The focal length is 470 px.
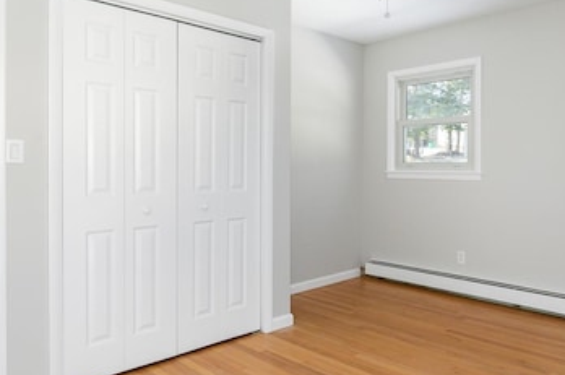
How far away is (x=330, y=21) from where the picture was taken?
4.38 metres

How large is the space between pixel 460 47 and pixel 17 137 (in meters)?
3.53

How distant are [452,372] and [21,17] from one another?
120 inches

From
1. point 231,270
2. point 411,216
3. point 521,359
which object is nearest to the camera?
point 521,359

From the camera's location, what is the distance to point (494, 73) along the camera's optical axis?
393 centimetres

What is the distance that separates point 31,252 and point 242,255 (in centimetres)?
129

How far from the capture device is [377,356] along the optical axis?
118 inches

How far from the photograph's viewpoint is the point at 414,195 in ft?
15.4

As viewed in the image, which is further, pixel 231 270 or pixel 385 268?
pixel 385 268

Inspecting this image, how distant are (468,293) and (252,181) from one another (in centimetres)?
226

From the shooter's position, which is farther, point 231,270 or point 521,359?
point 231,270

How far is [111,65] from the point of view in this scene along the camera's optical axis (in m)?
2.91

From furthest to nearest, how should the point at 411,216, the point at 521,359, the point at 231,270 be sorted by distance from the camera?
the point at 411,216 → the point at 231,270 → the point at 521,359

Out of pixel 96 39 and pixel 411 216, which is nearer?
pixel 96 39

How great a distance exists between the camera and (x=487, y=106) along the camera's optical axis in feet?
13.1

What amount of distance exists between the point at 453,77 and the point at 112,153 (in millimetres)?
3125

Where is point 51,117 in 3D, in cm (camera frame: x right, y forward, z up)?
(-117, 272, 38)

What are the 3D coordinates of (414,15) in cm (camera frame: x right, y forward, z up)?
(120, 401, 157)

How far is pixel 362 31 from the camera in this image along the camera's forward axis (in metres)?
4.64

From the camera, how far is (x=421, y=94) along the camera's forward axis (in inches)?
186

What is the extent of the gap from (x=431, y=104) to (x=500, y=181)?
3.79 feet

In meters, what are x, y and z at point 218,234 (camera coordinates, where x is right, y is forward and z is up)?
(-0.41, 3.39, -0.32)

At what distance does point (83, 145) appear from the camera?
2.85 meters
